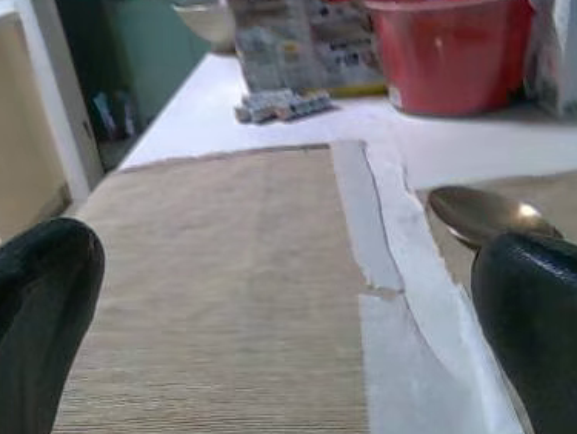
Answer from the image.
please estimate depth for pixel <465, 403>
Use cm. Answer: 20.5 centimeters
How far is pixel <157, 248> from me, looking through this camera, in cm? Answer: 33.3 centimeters
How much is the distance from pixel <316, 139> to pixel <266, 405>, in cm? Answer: 27.3 centimeters
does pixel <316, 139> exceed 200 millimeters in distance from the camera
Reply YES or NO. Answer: YES
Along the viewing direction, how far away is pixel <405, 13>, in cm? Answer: 42.6 centimeters
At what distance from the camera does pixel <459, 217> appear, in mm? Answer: 306 millimeters
